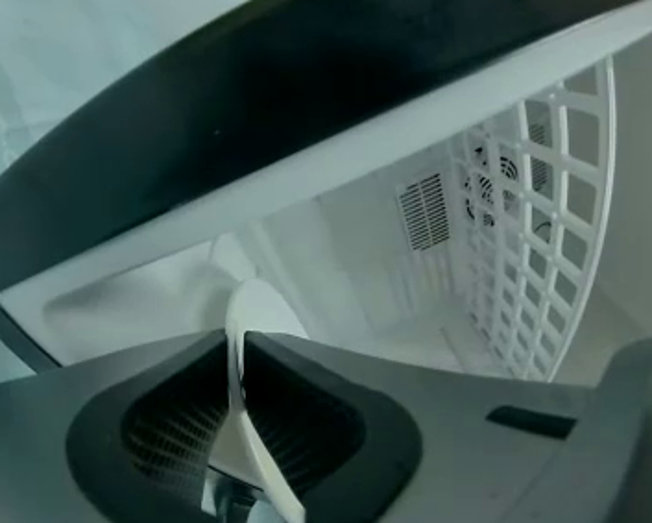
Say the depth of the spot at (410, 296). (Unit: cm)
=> 36.2 cm.
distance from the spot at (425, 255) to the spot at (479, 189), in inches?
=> 3.6 in.
